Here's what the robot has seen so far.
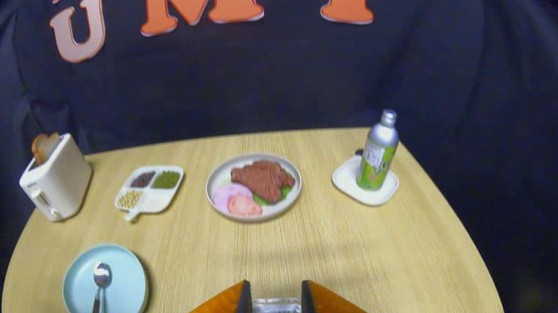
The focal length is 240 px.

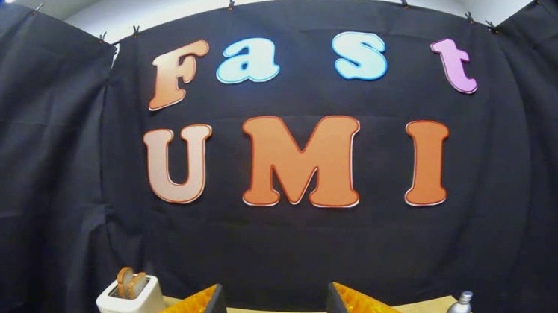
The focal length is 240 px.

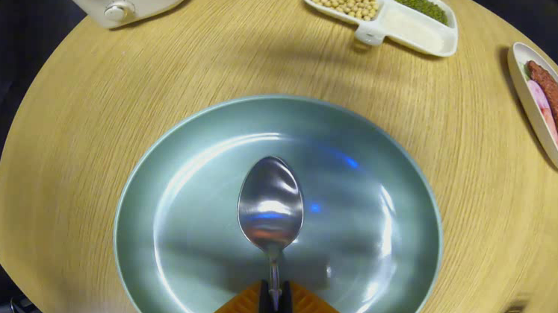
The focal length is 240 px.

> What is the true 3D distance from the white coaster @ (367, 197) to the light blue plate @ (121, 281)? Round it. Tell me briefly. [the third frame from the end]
Best guess: 54 centimeters.
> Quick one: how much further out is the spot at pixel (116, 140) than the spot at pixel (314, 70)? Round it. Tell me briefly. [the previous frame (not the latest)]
by 17 centimeters
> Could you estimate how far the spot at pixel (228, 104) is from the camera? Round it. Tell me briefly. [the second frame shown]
About 76 centimeters from the camera.
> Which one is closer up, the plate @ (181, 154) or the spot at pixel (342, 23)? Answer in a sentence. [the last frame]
The plate @ (181, 154) is in front.
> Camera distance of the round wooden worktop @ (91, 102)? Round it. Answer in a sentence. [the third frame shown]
The camera is 19 centimeters from the round wooden worktop @ (91, 102).
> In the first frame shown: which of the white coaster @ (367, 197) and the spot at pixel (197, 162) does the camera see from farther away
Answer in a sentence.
The spot at pixel (197, 162) is farther.
